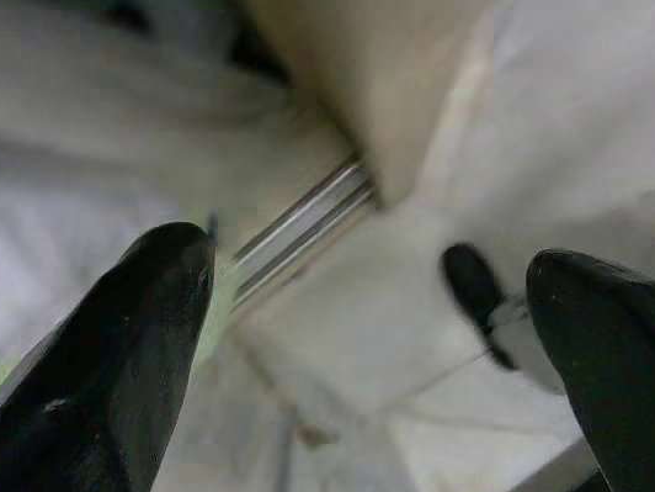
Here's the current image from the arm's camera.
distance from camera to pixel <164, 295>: 75mm
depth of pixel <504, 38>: 671mm
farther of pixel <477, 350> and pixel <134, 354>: pixel <477, 350>
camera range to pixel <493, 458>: 689mm
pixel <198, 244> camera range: 95mm
